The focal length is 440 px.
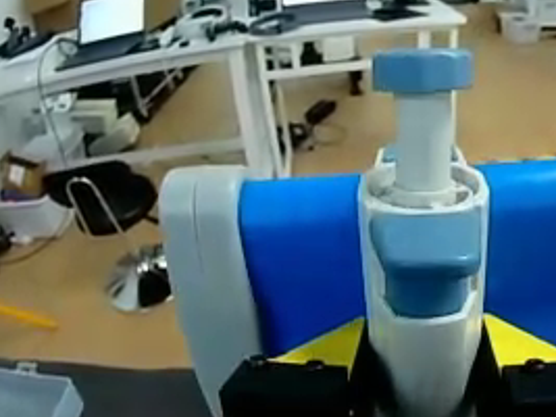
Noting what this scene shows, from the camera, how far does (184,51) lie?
148.6 centimetres

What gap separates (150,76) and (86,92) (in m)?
0.559

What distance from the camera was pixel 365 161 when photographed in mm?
2120

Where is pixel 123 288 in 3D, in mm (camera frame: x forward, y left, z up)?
(1657, 621, -316)

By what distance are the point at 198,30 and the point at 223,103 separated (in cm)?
155.5

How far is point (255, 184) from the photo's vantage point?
0.365ft

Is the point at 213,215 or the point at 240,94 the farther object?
the point at 240,94

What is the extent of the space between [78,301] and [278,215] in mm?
1795

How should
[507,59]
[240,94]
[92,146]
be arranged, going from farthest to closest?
[507,59], [92,146], [240,94]

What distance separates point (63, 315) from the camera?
62.79 inches

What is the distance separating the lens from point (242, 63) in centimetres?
154.0

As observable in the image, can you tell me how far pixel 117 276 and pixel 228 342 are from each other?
5.687ft

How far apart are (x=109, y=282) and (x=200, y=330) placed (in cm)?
175.1

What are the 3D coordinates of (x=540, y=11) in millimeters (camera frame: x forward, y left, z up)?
(3388, -2434, 1908)

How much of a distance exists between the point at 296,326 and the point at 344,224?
0.032m

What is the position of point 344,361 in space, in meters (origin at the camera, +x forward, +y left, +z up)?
(0.093, -0.013, -0.034)

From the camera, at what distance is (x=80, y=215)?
1.322 meters

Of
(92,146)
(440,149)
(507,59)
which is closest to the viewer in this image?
(440,149)

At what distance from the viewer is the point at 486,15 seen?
3988mm

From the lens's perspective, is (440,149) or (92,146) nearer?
(440,149)

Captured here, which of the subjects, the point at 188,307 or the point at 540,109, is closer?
the point at 188,307

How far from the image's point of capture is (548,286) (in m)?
0.101

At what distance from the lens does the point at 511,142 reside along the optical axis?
1.997 meters
